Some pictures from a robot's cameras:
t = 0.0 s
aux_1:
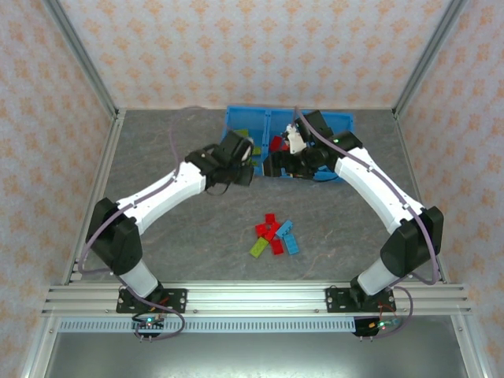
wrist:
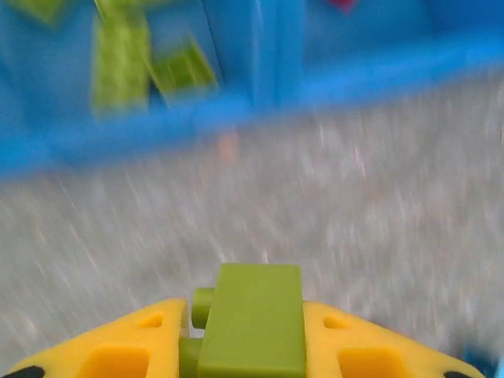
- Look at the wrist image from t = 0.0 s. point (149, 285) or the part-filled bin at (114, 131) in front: part-filled bin at (114, 131)
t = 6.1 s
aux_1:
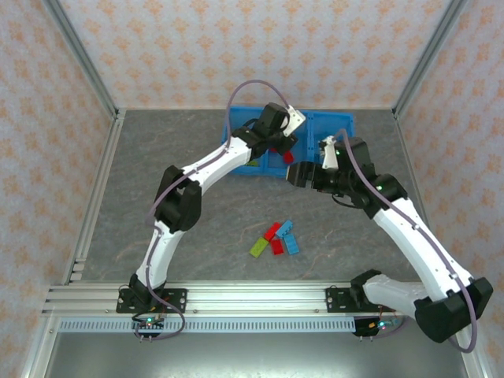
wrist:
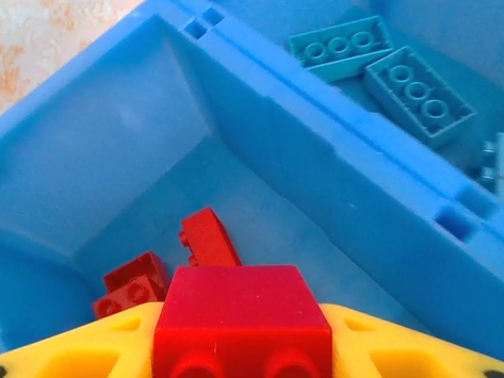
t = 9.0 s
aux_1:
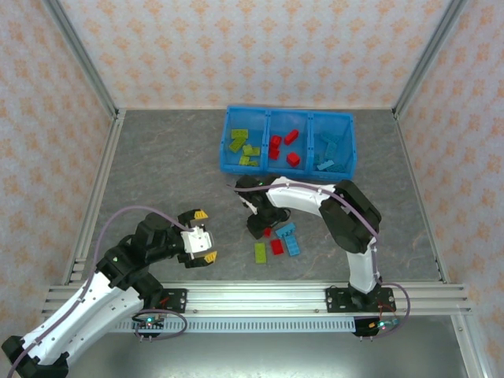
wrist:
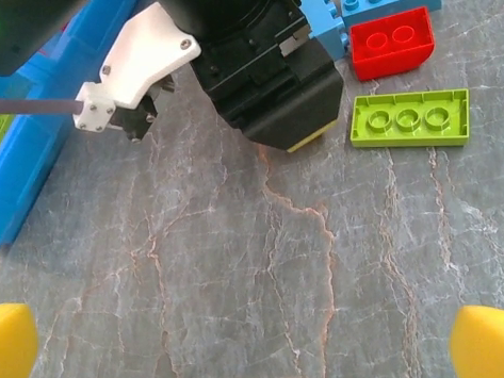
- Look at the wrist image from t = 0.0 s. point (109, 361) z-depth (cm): 6.9
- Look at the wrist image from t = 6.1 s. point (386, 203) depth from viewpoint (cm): 15.1
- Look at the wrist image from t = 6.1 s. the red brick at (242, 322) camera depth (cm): 7.3
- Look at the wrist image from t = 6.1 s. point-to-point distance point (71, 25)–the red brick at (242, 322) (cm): 34.6
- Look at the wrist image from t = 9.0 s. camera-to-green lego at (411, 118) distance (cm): 25.1
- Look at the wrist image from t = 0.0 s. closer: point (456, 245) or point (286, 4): point (286, 4)
